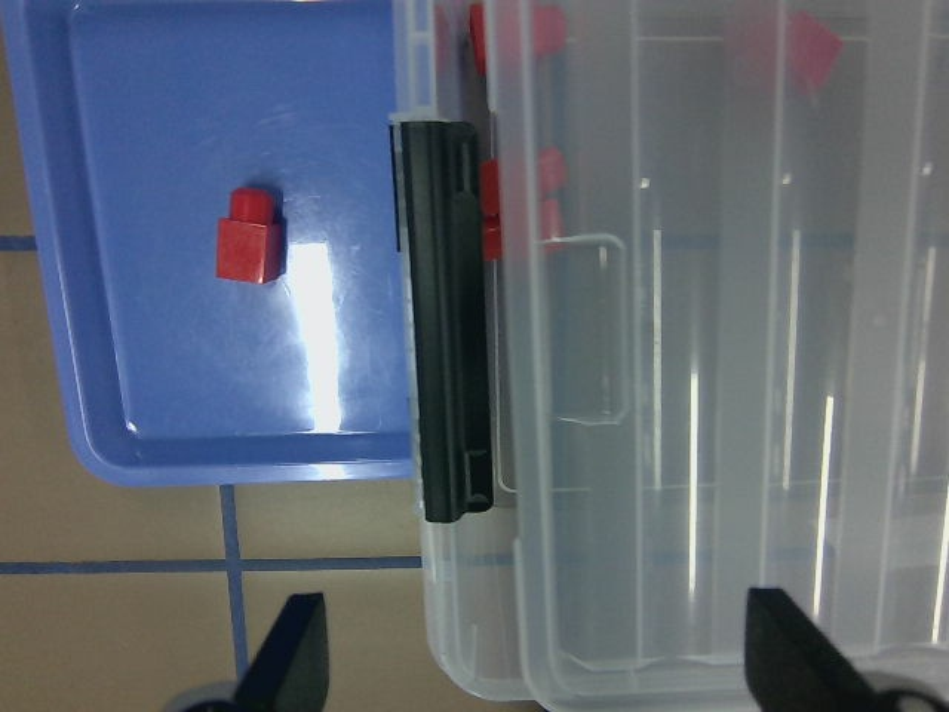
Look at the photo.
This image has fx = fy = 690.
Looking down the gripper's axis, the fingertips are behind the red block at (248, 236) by 0.283 m.
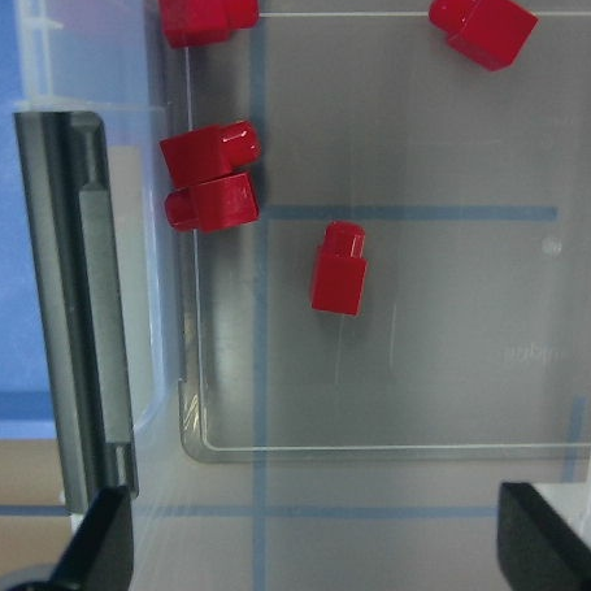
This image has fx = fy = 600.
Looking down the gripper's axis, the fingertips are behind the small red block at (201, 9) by 0.213 m.
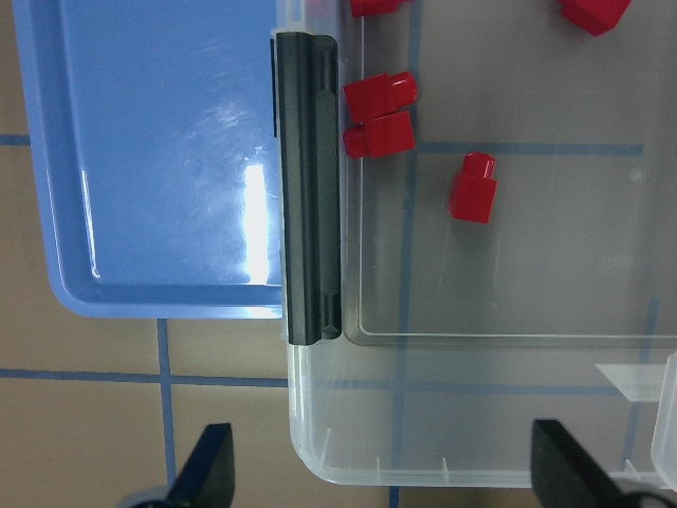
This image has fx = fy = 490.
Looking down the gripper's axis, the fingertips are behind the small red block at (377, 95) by 0.255 m.
